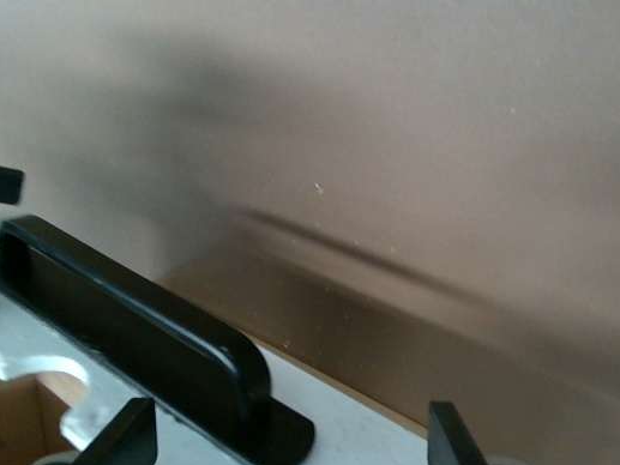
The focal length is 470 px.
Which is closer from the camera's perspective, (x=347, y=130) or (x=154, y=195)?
(x=347, y=130)

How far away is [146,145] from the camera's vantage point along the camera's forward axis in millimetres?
378

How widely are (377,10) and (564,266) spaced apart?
161 mm

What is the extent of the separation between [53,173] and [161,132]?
0.189 m

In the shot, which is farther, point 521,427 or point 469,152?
point 521,427

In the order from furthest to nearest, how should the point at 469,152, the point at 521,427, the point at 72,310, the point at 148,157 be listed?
1. the point at 148,157
2. the point at 521,427
3. the point at 469,152
4. the point at 72,310

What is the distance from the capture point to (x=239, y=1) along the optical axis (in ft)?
0.935

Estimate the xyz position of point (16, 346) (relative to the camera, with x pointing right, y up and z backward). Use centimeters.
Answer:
(-11.8, -4.6, -18.9)

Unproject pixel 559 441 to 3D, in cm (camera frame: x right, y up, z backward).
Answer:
(14.2, -11.9, -25.4)

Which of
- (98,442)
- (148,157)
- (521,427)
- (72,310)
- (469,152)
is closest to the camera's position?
(98,442)

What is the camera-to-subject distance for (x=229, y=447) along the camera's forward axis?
153mm

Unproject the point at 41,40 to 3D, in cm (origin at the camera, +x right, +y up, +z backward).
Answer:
(-23.6, 16.9, -41.7)

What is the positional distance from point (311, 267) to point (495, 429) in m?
0.154

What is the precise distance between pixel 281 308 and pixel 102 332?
0.553 feet

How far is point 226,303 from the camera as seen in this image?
0.385m

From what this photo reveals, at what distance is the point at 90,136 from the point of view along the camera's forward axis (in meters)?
0.420

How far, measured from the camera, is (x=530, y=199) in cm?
22.4

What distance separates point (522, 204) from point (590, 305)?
6.0cm

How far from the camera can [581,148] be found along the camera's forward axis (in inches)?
8.07

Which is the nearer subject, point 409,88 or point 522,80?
point 522,80

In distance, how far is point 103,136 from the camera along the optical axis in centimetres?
40.9

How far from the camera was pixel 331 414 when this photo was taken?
0.174 m

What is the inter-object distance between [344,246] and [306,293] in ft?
0.173
